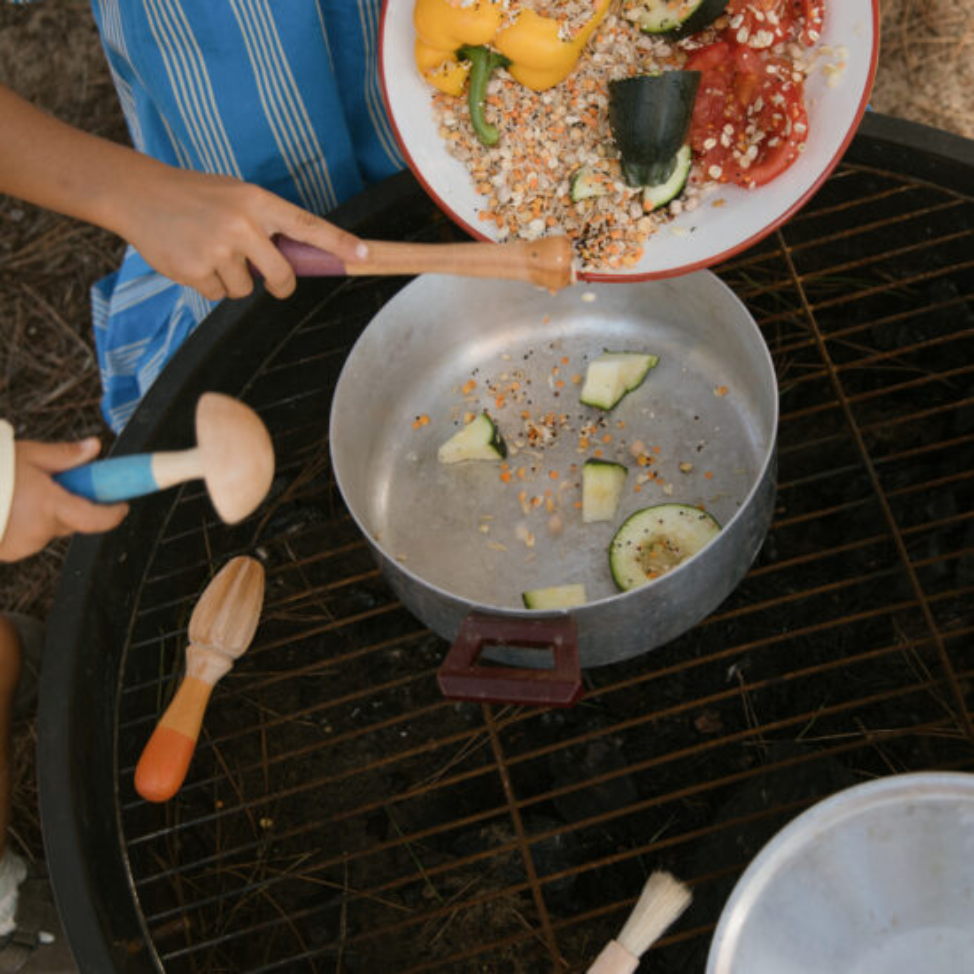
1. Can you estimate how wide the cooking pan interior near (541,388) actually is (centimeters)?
roughly 23.5 cm
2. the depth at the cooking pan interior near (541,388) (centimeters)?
I'd say 90.4 cm.
